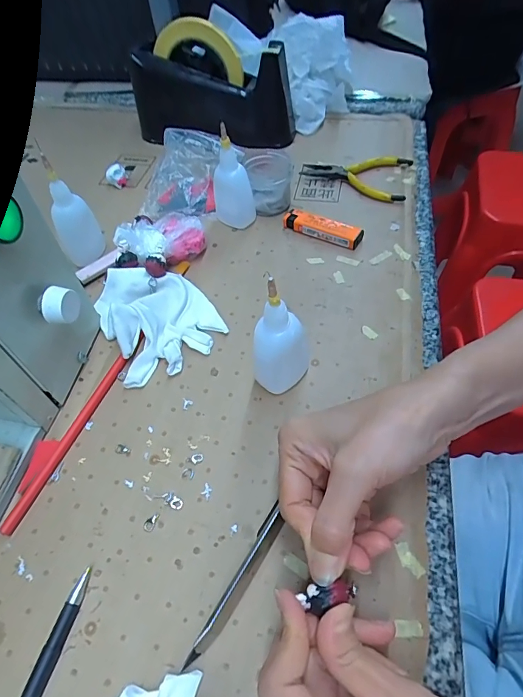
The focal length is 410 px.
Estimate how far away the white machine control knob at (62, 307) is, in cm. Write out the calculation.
Edges: (38, 304), (80, 304)
Actual size ≈ 2.9 cm
Size in the image = 80 - 38 = 42 px
Distance from the camera = focal length × actual size / size in the image = 410 × 2.9 / 42 = 28.3 cm
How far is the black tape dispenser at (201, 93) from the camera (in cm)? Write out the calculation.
Edges: (134, 95), (291, 95)
Actual size ≈ 19.6 cm
Size in the image = 291 - 134 = 157 px
Distance from the camera = focal length × actual size / size in the image = 410 × 19.6 / 157 = 51.2 cm
